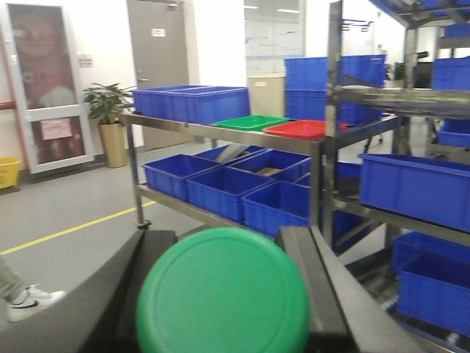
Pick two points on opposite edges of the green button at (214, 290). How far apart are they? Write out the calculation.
True size ≈ 3.2 cm
Endpoints: (141, 290), (305, 290)
Apparent size = 305 - 141 = 164 px
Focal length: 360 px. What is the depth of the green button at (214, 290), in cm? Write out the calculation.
Depth = focal length * true size / apparent size = 360 * 3.2 / 164 = 7.0 cm
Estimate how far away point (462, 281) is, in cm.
145.1
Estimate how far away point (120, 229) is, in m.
2.76
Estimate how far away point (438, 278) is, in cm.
151.9
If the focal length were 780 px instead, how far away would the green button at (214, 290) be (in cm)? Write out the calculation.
Depth = focal length * true size / apparent size = 780 * 3.2 / 164 = 15.2 cm
